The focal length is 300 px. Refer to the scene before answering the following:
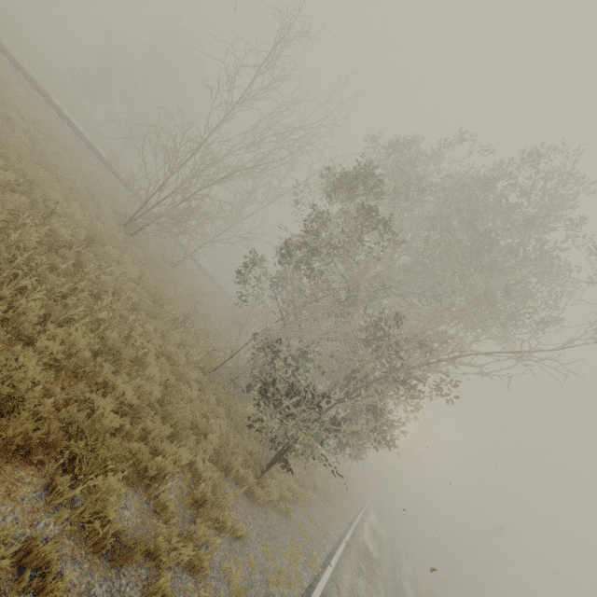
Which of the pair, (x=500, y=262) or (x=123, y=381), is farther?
(x=500, y=262)

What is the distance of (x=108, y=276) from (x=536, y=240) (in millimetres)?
16069

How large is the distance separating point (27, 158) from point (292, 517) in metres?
14.7

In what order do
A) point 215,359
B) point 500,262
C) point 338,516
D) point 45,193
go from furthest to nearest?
point 338,516, point 215,359, point 500,262, point 45,193

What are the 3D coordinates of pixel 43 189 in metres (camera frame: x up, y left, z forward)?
(3.36, 7.89, 9.23)

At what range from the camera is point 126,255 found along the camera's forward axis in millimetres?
12633

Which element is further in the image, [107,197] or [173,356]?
[107,197]

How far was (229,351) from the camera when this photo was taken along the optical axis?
18094mm

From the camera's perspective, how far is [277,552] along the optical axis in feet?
26.0

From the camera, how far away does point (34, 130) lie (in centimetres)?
1318

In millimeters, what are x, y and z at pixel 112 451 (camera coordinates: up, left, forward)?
(-2263, 2745, 4402)

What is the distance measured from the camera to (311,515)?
12.5 m

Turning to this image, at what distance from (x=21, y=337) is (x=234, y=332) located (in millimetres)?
21752

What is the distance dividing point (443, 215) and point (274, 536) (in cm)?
1341

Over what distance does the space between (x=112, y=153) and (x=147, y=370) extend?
2729 centimetres

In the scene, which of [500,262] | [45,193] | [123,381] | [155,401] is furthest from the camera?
[500,262]

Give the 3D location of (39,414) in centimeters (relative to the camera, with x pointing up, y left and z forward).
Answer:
(-160, 357, 411)

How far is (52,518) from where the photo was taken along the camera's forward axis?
3.63m

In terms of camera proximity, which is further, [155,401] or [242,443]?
[242,443]

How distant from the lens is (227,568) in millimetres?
5645

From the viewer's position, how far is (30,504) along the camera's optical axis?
3.52 meters

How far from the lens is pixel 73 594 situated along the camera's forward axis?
10.3ft

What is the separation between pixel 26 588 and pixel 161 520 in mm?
2355
